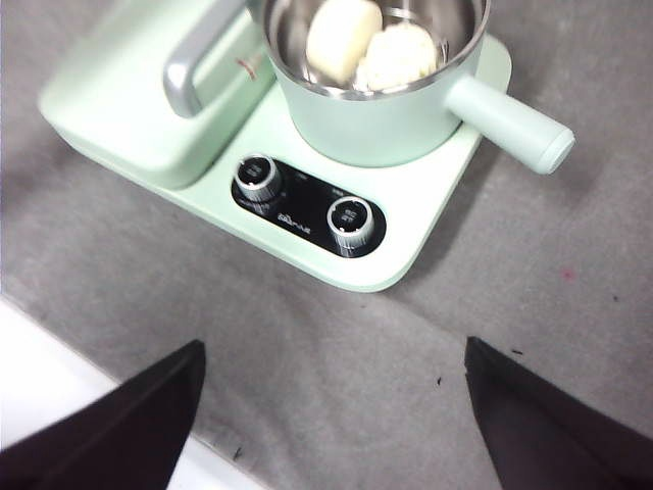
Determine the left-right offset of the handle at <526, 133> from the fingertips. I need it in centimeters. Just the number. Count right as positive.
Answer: +11.7
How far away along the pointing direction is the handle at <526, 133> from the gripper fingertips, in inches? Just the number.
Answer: 7.2
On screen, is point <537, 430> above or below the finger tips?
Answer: below
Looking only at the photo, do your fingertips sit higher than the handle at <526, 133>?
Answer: no
